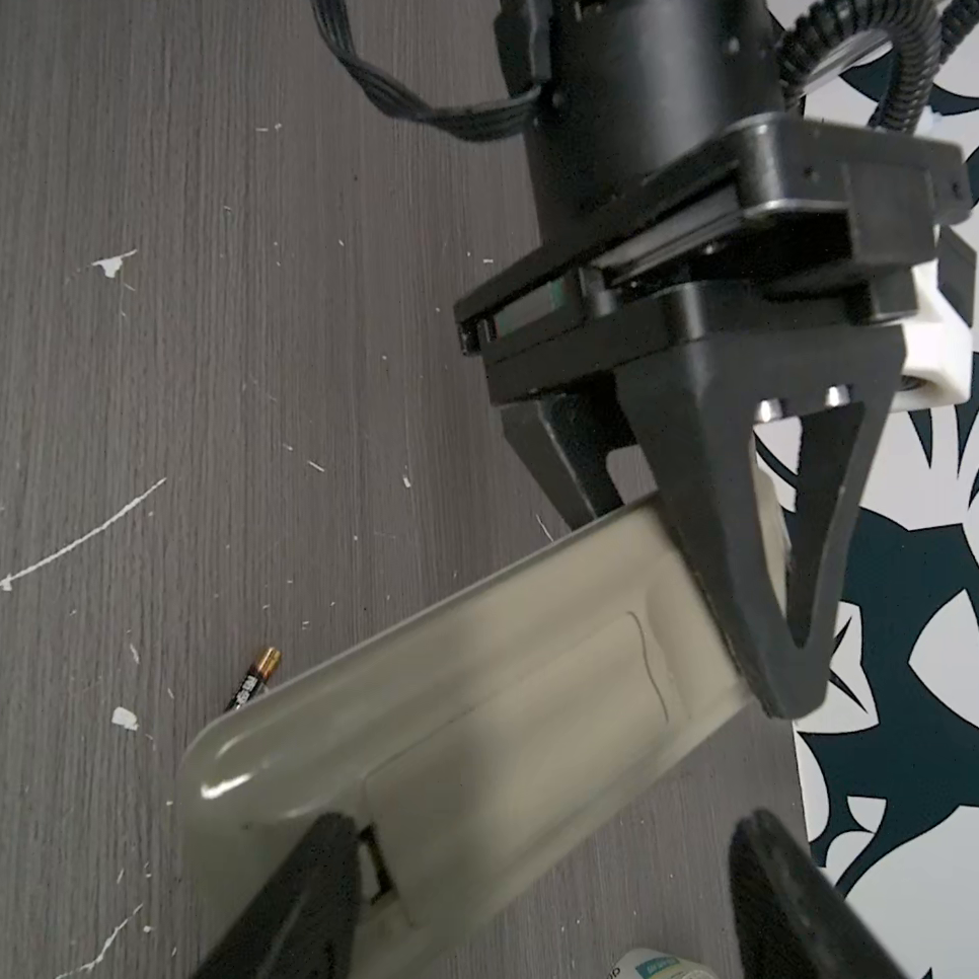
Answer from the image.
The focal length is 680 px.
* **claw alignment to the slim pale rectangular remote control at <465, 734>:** left by 0.012 m; up by 0.002 m
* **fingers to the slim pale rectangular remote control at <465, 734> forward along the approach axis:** 0.017 m
